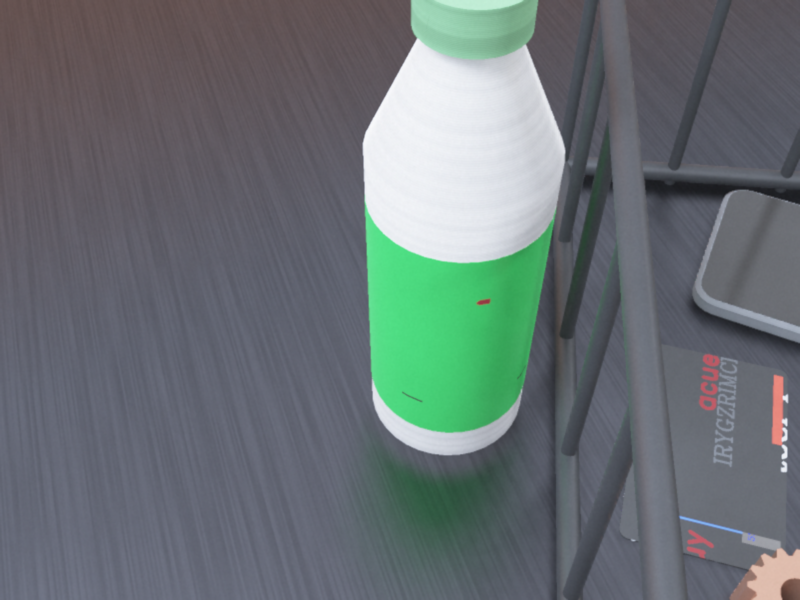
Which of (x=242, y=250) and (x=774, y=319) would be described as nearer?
(x=774, y=319)

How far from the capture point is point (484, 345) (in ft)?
0.902

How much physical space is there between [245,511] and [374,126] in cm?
14.3

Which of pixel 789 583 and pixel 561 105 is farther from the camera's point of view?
pixel 561 105

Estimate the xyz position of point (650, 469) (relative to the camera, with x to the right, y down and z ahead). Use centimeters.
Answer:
(5.0, 3.4, 17.9)

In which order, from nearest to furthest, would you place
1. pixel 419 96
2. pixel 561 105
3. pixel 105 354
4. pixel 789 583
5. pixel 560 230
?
pixel 419 96
pixel 789 583
pixel 105 354
pixel 560 230
pixel 561 105

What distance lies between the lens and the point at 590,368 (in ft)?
0.894

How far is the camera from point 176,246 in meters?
0.389

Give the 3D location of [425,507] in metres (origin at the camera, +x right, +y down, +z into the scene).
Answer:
(0.009, 0.071, 0.309)

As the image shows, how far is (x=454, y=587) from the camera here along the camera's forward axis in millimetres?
291

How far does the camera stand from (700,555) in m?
0.297

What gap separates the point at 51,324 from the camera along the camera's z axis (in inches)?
14.21

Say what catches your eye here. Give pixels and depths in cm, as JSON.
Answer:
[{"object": "card", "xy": [724, 457], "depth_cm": 32.1}]

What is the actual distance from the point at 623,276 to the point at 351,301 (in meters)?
0.171

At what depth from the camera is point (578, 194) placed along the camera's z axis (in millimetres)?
357

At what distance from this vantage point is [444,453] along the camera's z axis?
322 millimetres

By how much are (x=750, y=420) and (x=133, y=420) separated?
227mm

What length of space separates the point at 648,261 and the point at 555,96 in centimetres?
25.9
